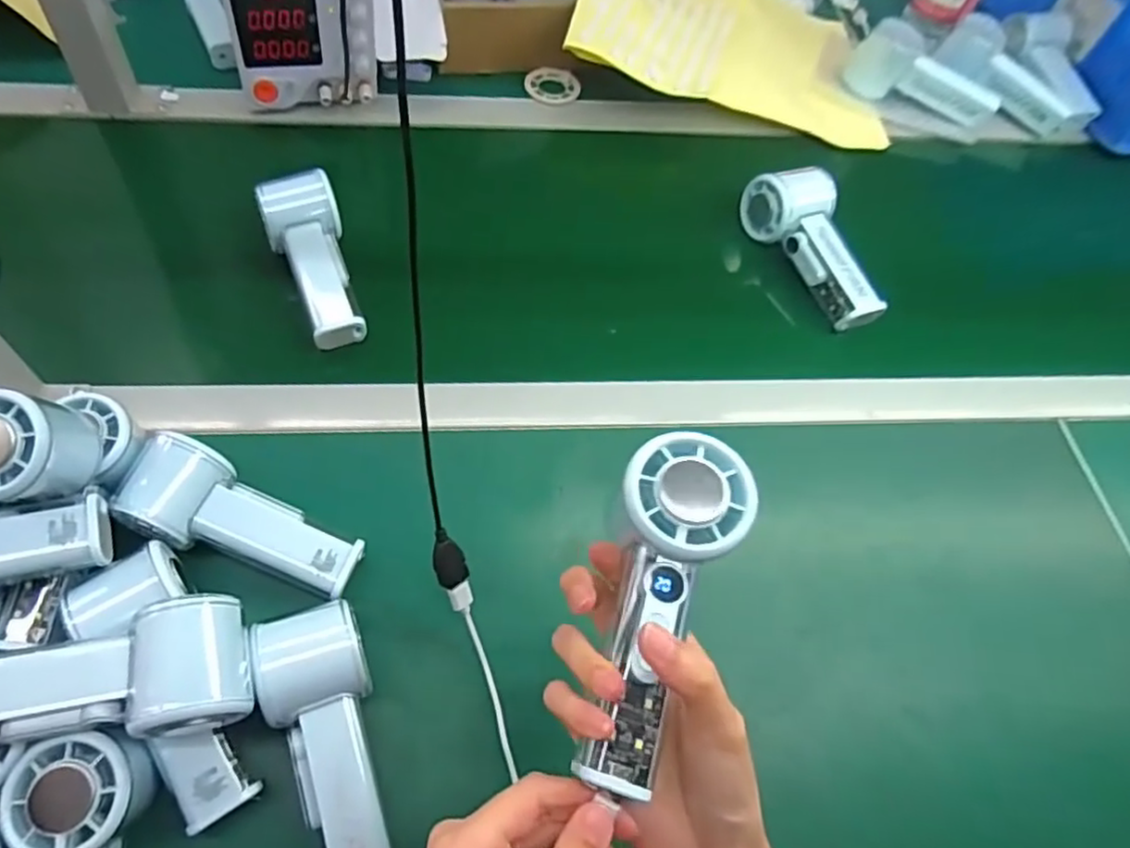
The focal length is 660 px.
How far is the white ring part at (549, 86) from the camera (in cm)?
68.9
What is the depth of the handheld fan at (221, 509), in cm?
41.3
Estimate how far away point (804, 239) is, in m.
0.546
